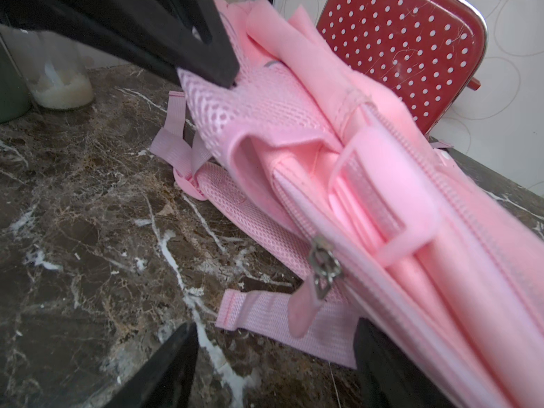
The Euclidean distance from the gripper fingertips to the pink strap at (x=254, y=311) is 9 cm.
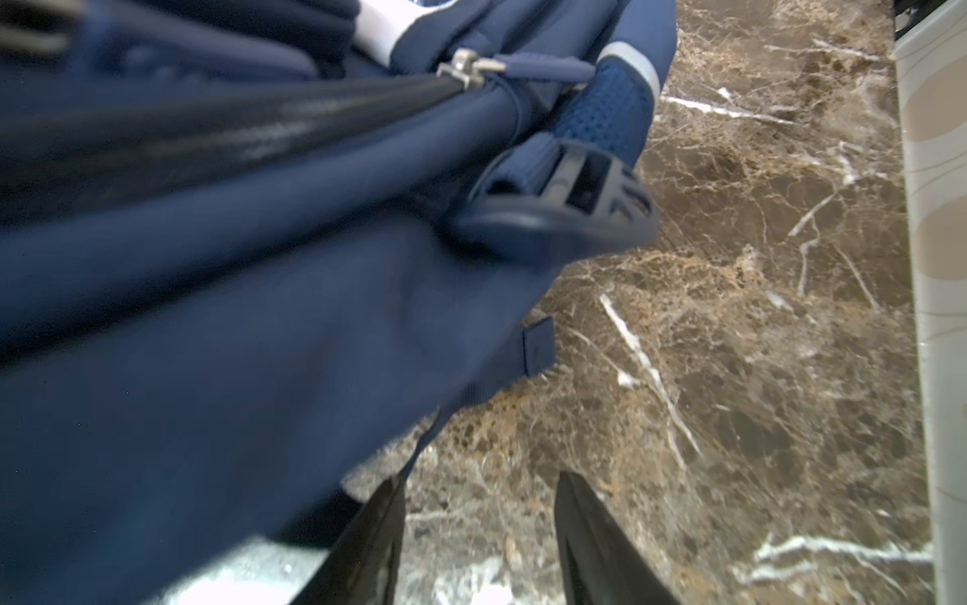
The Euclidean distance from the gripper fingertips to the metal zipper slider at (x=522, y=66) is 11 cm.
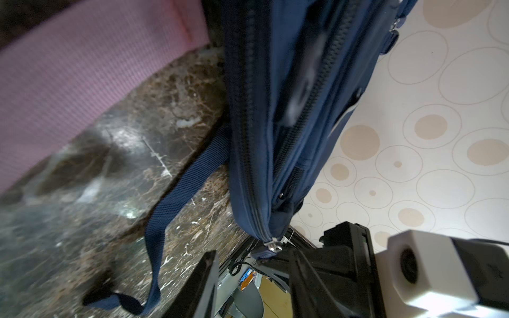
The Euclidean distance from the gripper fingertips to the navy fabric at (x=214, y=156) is 7 cm.
